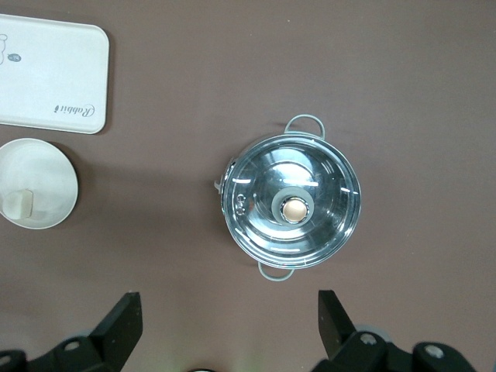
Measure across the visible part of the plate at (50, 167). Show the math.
Physical size: about 19.7 cm
Edge pixels: (39, 139), (39, 229)
Size in pixels = 229 - 139 = 90 px
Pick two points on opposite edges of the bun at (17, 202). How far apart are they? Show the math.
Physical size: about 6.3 cm
Edge pixels: (17, 191), (17, 219)
Size in pixels = 219 - 191 = 28 px
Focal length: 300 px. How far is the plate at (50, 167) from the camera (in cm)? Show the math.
Distance = focal length * physical size / size in pixels = 300 * 19.7 / 90 = 65.7 cm
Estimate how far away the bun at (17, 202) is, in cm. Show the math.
Distance = focal length * physical size / size in pixels = 300 * 6.3 / 28 = 67.5 cm
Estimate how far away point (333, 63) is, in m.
0.616
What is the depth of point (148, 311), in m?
0.701
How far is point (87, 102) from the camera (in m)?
0.637
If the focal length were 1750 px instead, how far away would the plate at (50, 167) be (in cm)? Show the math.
Distance = focal length * physical size / size in pixels = 1750 * 19.7 / 90 = 383.1 cm
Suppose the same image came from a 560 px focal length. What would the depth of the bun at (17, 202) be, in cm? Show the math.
Distance = focal length * physical size / size in pixels = 560 * 6.3 / 28 = 126.0 cm
